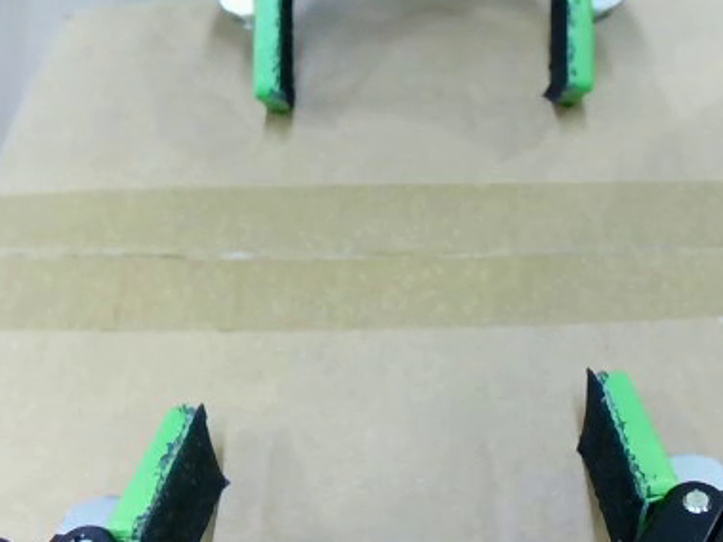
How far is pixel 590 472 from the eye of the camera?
0.141 metres

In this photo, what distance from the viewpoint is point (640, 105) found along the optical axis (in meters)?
0.211

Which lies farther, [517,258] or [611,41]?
[611,41]

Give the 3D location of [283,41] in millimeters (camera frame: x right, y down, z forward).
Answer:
(-26, -75, 216)

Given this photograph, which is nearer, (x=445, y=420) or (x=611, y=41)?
(x=445, y=420)

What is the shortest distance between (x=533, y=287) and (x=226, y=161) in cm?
10.6

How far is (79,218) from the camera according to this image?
8.47 inches

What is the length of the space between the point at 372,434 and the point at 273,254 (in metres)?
0.063

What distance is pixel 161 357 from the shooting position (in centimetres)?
18.4

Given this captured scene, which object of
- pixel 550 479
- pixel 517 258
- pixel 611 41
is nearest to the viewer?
pixel 550 479

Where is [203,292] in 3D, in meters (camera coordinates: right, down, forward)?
(-0.045, 0.006, 0.194)

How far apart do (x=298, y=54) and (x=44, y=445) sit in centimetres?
16.0

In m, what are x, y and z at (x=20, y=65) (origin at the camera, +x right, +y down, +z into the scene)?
(-0.227, -0.134, 0.406)

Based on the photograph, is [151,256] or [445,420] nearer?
[445,420]

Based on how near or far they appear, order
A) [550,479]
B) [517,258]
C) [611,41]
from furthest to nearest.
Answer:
1. [611,41]
2. [517,258]
3. [550,479]

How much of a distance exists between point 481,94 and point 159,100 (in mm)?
115

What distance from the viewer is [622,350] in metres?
0.168

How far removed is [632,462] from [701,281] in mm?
84

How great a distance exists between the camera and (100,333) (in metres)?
0.191

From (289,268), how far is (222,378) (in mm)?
38

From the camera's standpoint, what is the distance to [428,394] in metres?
0.166

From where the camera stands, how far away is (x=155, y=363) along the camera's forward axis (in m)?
0.183

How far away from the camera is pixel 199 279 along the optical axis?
0.647 feet
